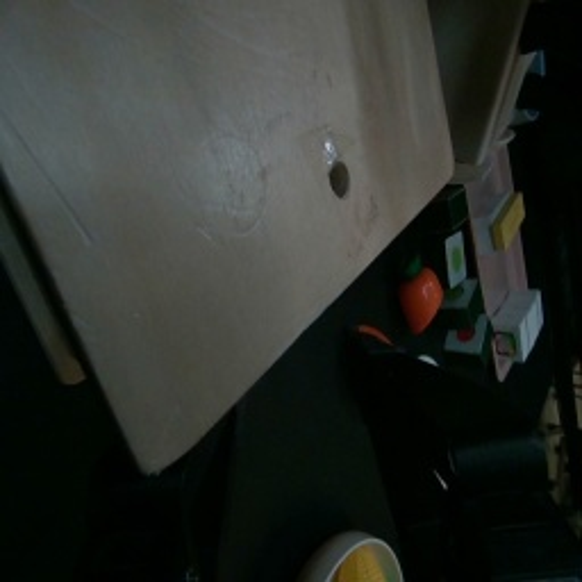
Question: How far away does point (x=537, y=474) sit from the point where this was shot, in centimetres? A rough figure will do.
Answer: I'd estimate 7 cm.

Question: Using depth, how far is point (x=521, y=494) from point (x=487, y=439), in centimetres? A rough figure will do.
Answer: Close to 1 cm.

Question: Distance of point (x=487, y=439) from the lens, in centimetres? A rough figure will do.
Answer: About 7 cm from the camera.

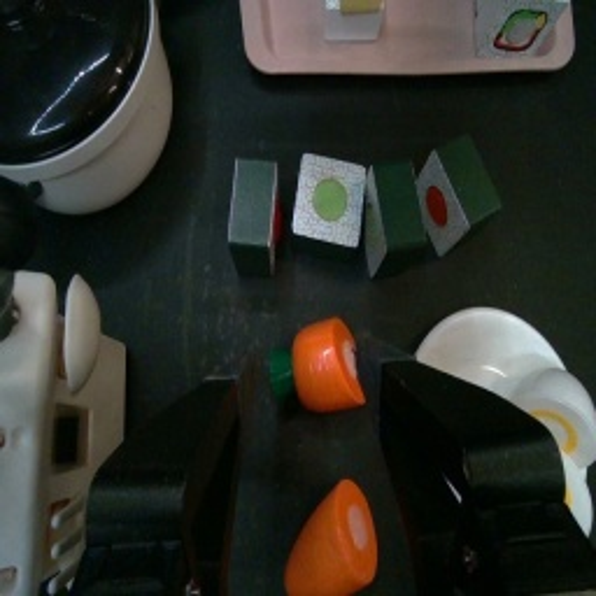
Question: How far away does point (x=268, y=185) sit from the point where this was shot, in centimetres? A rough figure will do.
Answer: I'd estimate 22 cm.

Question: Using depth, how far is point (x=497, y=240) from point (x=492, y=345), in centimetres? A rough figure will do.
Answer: Close to 6 cm.

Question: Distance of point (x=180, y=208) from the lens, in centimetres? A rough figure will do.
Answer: About 26 cm from the camera.

